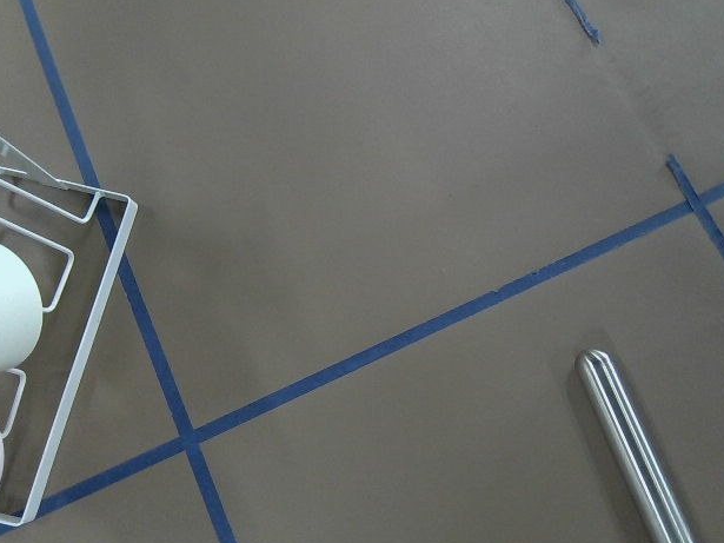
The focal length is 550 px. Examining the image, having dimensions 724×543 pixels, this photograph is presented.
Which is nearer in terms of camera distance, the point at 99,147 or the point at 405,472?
the point at 405,472

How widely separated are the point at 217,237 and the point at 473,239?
18.6cm

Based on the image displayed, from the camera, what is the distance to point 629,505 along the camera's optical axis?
354 mm

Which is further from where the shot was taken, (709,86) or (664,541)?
(709,86)

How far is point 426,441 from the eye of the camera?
1.194 feet

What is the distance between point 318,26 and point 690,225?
0.321m

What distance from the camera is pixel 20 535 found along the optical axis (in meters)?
0.350

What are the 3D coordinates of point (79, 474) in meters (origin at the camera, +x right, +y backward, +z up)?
(-0.186, -0.359, -0.134)

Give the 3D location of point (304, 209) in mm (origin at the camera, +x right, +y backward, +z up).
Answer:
(-42, -402, 46)

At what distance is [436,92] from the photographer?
0.425m

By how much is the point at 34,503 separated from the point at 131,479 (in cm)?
6.2

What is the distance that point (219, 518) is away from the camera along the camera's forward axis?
0.353m

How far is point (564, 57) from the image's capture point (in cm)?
43.3

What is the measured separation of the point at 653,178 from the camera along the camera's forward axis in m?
0.409

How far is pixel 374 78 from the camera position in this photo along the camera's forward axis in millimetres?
428

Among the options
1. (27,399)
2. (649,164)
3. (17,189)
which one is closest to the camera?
(17,189)

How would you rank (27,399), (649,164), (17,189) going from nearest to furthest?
(17,189) → (27,399) → (649,164)

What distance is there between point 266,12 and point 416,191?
0.192 metres

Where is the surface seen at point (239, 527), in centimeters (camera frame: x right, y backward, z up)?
(-7.9, -35.2, -16.5)

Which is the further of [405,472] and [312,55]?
[312,55]

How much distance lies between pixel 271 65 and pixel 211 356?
0.228 m

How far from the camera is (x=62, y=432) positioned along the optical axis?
365mm

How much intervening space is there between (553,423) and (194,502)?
24.3cm
